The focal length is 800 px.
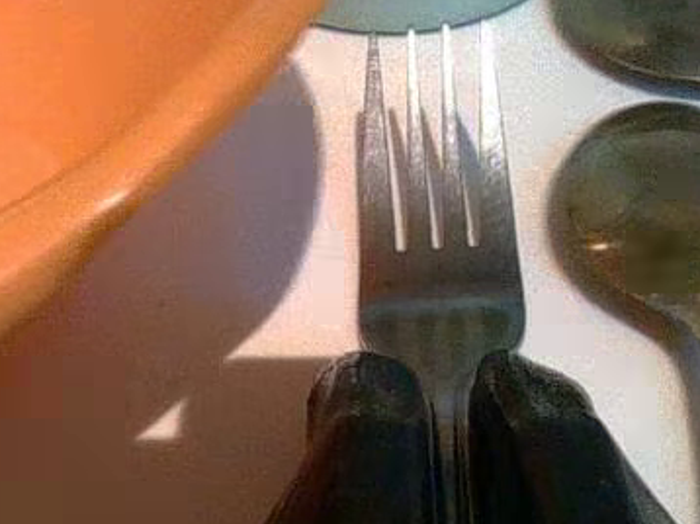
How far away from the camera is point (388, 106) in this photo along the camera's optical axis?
160mm

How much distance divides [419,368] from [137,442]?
0.042 m

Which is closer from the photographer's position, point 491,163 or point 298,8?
point 298,8

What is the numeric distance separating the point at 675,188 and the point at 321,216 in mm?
59

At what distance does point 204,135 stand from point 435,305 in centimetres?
6.2

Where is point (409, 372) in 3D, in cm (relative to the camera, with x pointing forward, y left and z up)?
(10.2, -0.8, -1.4)

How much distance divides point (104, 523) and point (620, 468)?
67mm

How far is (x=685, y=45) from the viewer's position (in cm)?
15.9

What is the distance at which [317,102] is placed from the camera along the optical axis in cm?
16.3

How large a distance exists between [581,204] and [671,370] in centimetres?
3.3

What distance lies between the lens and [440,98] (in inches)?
6.31

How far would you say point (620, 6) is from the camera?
0.561 ft

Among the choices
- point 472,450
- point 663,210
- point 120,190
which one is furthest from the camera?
point 663,210

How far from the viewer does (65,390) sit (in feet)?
0.391

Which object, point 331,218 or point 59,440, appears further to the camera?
point 331,218

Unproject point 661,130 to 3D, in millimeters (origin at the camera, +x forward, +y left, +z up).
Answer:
(141, -55, 23)

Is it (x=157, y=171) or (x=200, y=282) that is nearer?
(x=157, y=171)

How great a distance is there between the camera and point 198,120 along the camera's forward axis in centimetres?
6.8

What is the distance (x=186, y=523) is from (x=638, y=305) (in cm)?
7.0

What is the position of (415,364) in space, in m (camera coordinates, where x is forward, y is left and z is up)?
(0.120, -0.010, -0.016)

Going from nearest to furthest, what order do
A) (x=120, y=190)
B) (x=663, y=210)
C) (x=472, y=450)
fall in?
(x=120, y=190), (x=472, y=450), (x=663, y=210)

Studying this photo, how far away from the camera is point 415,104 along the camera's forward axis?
15.9 centimetres

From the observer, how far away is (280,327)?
12.1 cm
